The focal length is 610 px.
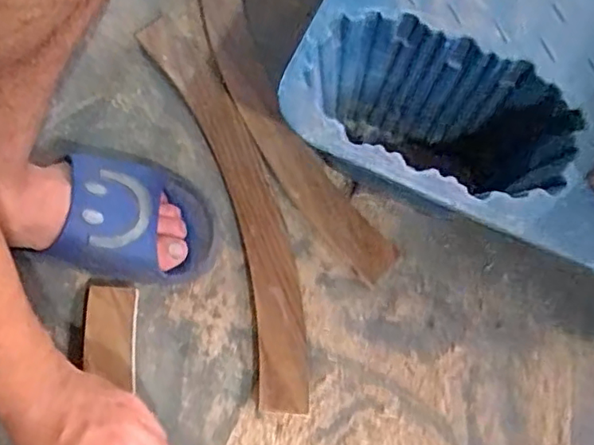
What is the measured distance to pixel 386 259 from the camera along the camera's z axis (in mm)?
618

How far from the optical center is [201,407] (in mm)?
558

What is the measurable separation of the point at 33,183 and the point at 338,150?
26.3 centimetres

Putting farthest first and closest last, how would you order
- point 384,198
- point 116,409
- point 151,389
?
point 384,198, point 151,389, point 116,409

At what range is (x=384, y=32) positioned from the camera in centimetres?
57.3

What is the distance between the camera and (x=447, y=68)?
0.585 m

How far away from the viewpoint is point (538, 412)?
0.584 metres

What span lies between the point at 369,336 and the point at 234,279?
14.1 centimetres

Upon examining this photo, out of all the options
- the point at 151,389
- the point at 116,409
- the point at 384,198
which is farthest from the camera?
the point at 384,198

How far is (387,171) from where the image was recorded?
1.674 feet

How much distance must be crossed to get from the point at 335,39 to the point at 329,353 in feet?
0.962

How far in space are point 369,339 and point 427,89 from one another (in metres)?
0.249

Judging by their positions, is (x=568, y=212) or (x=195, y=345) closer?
(x=568, y=212)

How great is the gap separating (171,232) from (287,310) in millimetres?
133

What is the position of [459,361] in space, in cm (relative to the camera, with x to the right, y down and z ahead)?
(15.1, 13.1, 60.2)

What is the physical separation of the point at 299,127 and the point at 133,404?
26.5 cm

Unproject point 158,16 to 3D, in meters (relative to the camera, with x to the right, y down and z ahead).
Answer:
(-0.160, -0.235, 0.684)

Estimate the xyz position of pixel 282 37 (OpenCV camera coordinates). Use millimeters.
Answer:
(-19, -208, 686)

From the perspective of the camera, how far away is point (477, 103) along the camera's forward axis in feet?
1.970

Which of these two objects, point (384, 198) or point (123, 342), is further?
point (384, 198)

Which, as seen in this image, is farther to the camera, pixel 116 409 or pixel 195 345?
pixel 195 345

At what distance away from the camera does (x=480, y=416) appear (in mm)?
583

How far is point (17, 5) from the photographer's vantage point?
31.6cm
